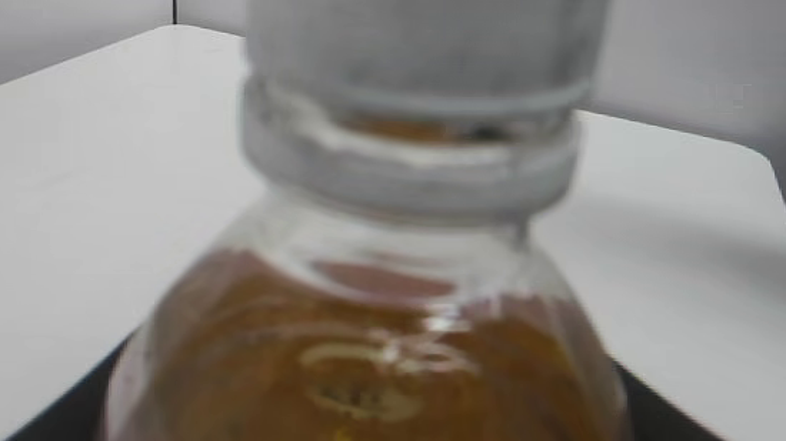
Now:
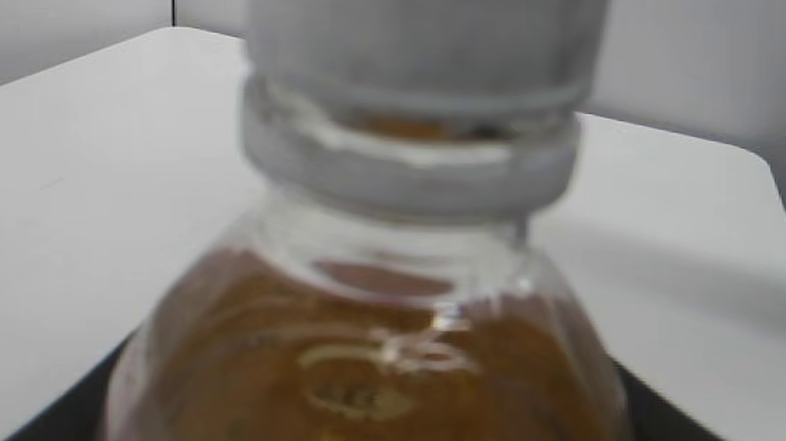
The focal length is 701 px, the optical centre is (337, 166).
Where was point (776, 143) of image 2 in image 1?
[776, 140]
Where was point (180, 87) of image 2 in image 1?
[181, 86]
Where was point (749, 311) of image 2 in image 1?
[750, 311]
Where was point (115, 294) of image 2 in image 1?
[114, 294]
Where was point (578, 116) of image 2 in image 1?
[579, 115]
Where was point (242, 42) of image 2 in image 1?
[243, 41]
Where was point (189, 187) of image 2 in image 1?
[189, 187]
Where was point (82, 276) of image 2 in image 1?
[81, 276]
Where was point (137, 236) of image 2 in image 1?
[137, 236]
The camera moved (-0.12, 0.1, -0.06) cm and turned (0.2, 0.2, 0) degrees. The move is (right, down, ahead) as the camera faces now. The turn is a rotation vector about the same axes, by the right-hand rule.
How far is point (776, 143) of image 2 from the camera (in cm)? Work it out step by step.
Same point in image 1: (776, 140)
Lens distortion: small
Corrected for the turn = (776, 140) rotated by (-0.2, -0.2, 0) degrees = (773, 143)
Shift in x = 773 - 776 = -3 px, too small to triangulate
Estimated depth ≈ 59.6 cm
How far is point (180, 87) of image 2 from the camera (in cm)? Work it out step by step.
Same point in image 1: (181, 86)
Lens distortion: small
Corrected for the turn = (181, 86) rotated by (-0.2, -0.2, 0) degrees = (178, 88)
Shift in x = 178 - 180 = -2 px, too small to triangulate
Estimated depth ≈ 60.9 cm
